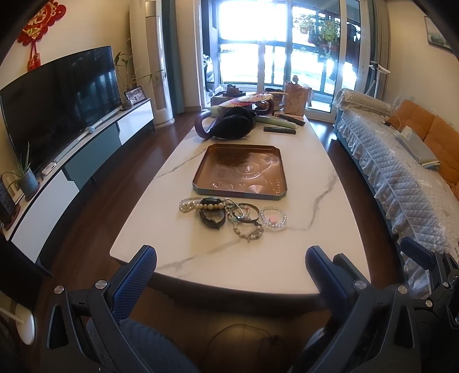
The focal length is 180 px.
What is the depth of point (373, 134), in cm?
89.3
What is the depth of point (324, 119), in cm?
205.1
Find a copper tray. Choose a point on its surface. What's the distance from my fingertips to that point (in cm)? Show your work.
Where the fingertips would meet: pixel (229, 240), depth ≈ 13.1 cm
Copper tray: pixel (230, 170), depth ≈ 53.6 cm
Forward = object depth - fingertip depth = 53.6 - 13.1 = 40.5 cm
Right of the fingertips ≈ 0.0 cm
Down from the fingertips ≈ -10.8 cm
Total distance = sqrt(forward^2 + right^2 + down^2) = sqrt(40.5^2 + 0.0^2 + (-10.8)^2) = 41.9 cm
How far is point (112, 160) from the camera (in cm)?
135.2
